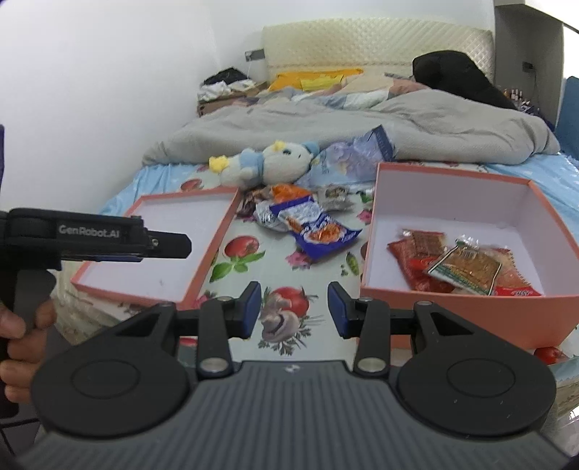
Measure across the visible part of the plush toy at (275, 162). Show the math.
True size: about 24.5 cm
Endpoints: (214, 172), (313, 157)
Size in the image = sqrt((313 - 214)^2 + (172 - 157)^2) = 100 px
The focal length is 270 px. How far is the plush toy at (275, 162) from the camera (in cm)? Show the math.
Distance from the camera = focal length * true size / size in the image = 270 * 24.5 / 100 = 66.2 cm
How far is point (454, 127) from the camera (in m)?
0.732
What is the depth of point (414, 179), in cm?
46.5
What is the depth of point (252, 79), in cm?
203.2
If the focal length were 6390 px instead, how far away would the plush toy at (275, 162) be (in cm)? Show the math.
Distance from the camera = focal length * true size / size in the image = 6390 * 24.5 / 100 = 1565.5 cm
